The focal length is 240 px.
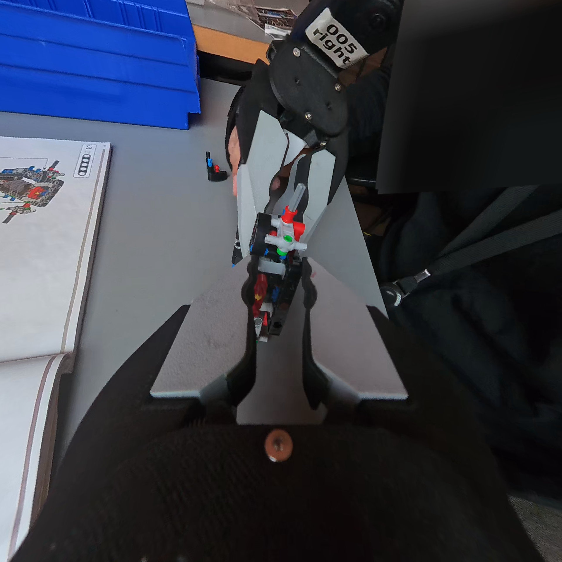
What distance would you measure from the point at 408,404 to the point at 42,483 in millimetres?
183

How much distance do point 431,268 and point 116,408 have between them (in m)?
0.28

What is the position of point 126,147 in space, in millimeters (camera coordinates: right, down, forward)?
(-193, -168, 296)

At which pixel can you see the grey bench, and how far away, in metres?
[158,243], 0.229 metres

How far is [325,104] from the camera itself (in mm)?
181

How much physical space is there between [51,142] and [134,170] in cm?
9.1

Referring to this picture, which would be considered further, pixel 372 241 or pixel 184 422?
pixel 372 241

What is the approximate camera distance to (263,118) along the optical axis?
6.41 inches

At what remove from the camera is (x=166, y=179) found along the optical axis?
0.28 meters

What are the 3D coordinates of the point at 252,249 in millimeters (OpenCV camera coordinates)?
(-16, -18, 137)

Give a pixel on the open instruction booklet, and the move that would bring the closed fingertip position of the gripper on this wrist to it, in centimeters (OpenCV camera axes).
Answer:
[45, 258], offset (-19.3, -0.3, 4.1)

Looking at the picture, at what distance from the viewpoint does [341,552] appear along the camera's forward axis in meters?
0.04

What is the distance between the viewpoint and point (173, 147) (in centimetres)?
31.4

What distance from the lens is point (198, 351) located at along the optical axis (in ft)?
0.25

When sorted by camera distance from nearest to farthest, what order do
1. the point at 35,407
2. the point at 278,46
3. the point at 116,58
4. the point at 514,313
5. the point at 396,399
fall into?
the point at 396,399
the point at 35,407
the point at 278,46
the point at 514,313
the point at 116,58

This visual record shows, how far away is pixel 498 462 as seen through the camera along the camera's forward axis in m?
0.26

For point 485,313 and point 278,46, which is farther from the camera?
point 485,313

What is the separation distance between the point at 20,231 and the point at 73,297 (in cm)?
8.6

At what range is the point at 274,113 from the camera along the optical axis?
16.7 centimetres
